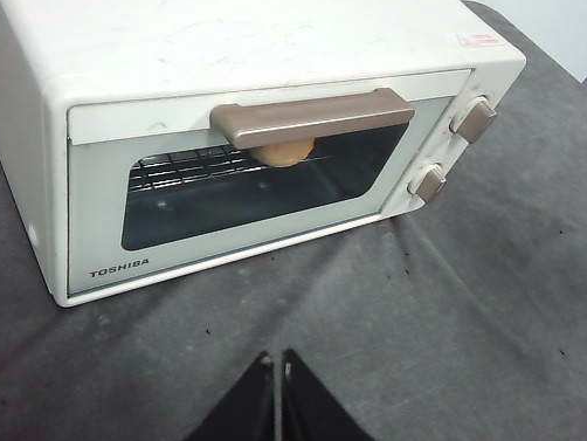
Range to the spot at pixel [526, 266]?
About 59.1 cm.
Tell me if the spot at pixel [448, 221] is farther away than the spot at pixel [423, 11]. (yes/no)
Yes.
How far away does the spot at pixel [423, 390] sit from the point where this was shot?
About 43.8 cm.
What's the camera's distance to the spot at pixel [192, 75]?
About 27.4 cm.
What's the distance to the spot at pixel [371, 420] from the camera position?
About 40.4 cm.
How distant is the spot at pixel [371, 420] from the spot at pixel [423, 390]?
About 6.0 cm.
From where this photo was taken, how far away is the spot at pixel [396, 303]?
About 49.2 cm.
